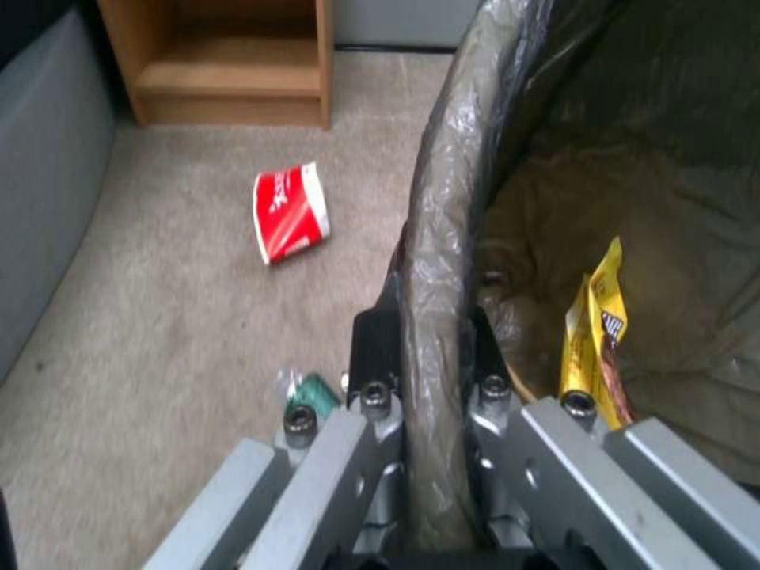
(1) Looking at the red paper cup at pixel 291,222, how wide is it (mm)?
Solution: The red paper cup at pixel 291,222 has a width of 111 mm.
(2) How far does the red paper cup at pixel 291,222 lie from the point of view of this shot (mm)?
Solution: The estimated depth of the red paper cup at pixel 291,222 from the camera is 592 mm.
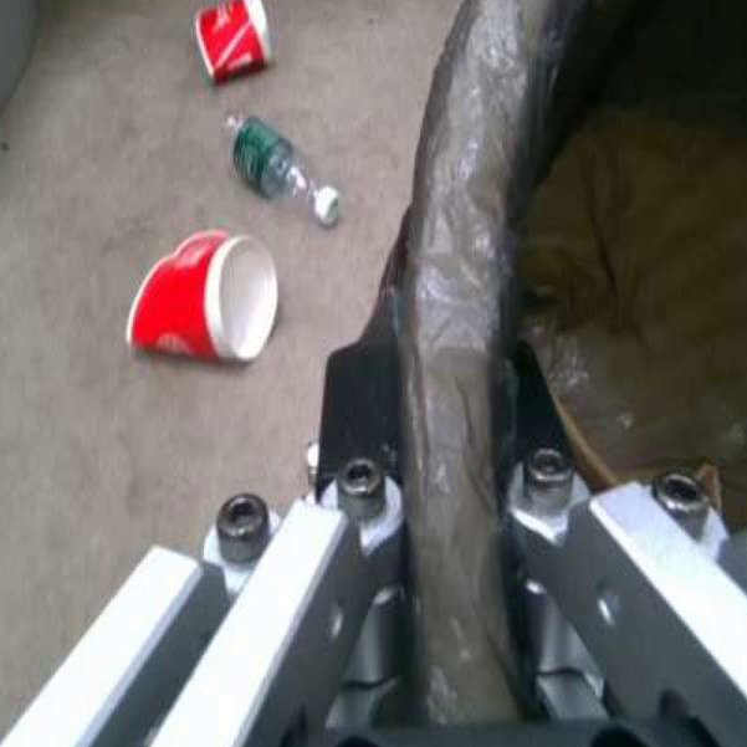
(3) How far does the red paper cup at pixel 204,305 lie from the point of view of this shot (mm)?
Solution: The estimated depth of the red paper cup at pixel 204,305 from the camera is 591 mm.
